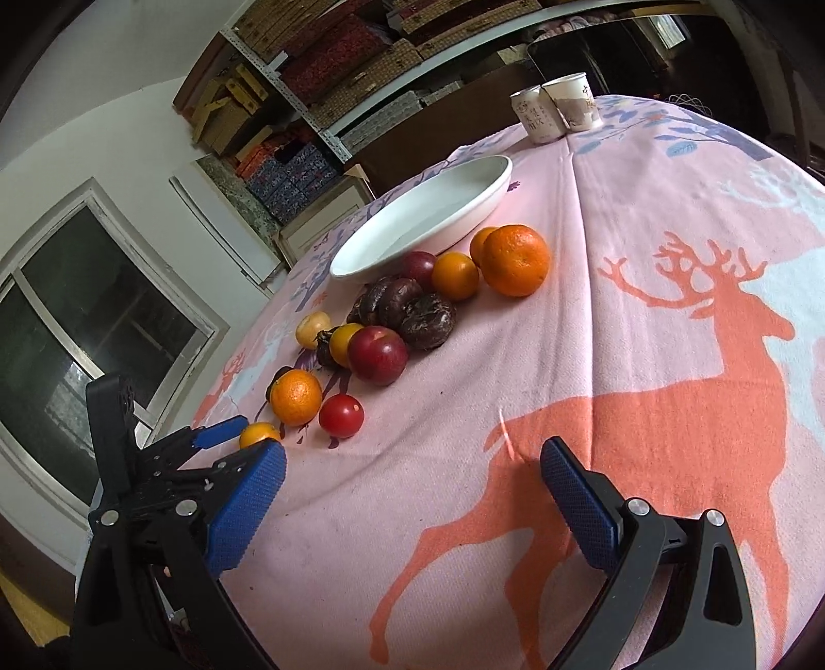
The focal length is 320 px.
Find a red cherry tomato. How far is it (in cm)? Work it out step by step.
Pixel: (342, 413)
Endpoints: (324, 402), (359, 429)
Apparent size = sqrt((359 - 324)^2 + (429 - 402)^2) = 44 px
Actual size ≈ 2.8 cm
Depth = focal length * actual size / apparent size = 320 * 2.8 / 44 = 20.4 cm
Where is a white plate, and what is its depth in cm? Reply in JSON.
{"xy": [439, 210], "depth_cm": 38.9}
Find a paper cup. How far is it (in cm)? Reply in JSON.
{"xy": [586, 115], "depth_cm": 30.5}
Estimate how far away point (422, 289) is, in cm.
23.8
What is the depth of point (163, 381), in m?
1.11
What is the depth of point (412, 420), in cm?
18.3
